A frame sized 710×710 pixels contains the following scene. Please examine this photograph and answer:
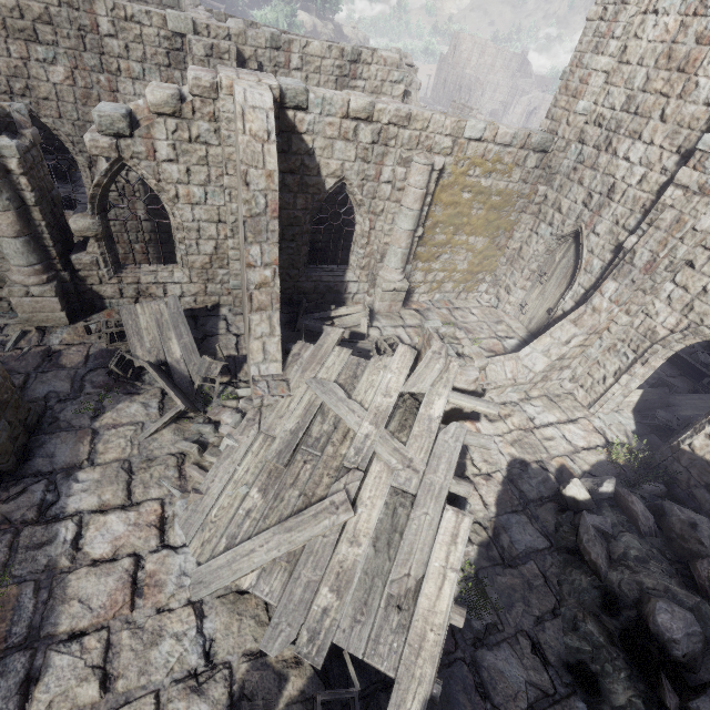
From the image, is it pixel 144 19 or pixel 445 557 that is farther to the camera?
pixel 144 19

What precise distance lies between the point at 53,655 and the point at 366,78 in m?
15.9

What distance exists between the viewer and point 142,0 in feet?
50.8

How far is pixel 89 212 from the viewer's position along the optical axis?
862 centimetres

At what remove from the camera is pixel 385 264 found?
1191 centimetres

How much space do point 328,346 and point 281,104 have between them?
577 centimetres

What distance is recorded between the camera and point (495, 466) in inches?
346

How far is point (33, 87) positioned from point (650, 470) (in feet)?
62.3

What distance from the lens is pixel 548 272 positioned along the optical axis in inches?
492

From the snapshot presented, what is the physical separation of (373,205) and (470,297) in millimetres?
6281

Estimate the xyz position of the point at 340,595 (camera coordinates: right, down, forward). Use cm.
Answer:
(-24, 380, 562)

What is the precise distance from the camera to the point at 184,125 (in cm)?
805

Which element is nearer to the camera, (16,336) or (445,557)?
(445,557)

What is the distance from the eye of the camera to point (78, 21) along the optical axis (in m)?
9.05

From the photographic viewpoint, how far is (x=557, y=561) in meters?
7.34

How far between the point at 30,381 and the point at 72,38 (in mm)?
8895

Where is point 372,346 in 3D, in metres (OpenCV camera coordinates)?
(0.51, -0.25, 10.62)

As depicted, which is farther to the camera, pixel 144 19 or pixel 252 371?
pixel 144 19

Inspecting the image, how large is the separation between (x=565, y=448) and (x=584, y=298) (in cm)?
469

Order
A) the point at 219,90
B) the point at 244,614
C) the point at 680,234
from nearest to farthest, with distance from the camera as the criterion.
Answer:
the point at 244,614 → the point at 219,90 → the point at 680,234

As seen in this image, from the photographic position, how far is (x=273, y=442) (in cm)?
739

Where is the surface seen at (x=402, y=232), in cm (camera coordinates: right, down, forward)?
(147, -382, 1105)

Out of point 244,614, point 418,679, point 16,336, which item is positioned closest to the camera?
point 418,679
